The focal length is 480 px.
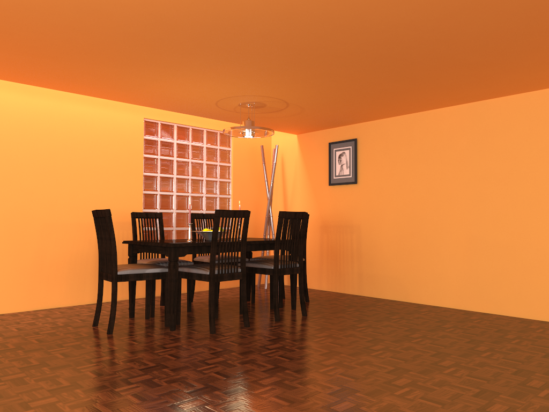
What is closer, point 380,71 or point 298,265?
point 380,71

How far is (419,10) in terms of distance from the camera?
224 centimetres

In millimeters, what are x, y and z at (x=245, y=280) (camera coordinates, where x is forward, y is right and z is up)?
(3284, -202, -517)

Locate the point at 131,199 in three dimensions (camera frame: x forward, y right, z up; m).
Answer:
(4.45, -1.34, 0.06)

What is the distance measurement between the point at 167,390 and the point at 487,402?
132cm

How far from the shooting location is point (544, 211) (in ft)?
11.5

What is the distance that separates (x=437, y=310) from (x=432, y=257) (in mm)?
484

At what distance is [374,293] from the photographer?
4579 millimetres

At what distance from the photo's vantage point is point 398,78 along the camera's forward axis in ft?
10.8

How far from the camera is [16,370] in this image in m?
2.28

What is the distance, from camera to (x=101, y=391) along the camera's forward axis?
201cm

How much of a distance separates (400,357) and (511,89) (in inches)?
88.4

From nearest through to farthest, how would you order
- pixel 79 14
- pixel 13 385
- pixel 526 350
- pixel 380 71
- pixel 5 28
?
pixel 13 385 → pixel 79 14 → pixel 5 28 → pixel 526 350 → pixel 380 71

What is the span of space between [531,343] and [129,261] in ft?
9.04

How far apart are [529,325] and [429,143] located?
1.69m

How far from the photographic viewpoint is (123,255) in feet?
14.4

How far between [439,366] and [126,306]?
8.75 ft

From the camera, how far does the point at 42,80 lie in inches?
132

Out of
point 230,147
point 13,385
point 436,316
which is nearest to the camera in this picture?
point 13,385

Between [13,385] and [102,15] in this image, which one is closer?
[13,385]

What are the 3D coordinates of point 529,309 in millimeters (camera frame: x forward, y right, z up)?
(3568, 1917, -779)

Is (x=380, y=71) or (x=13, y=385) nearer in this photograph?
(x=13, y=385)

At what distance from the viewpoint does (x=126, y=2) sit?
2169mm
